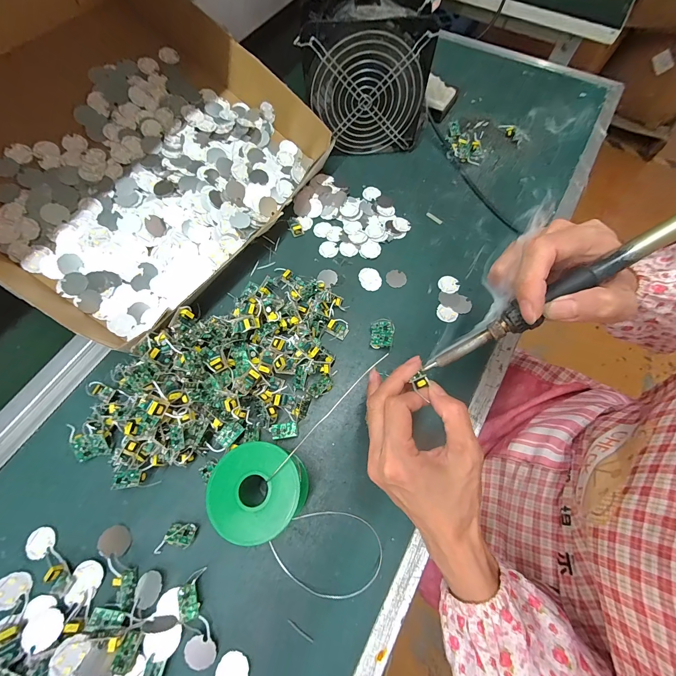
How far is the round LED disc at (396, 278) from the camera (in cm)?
37.8
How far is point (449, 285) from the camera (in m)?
0.373
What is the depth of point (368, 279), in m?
0.375
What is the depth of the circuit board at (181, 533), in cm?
27.3
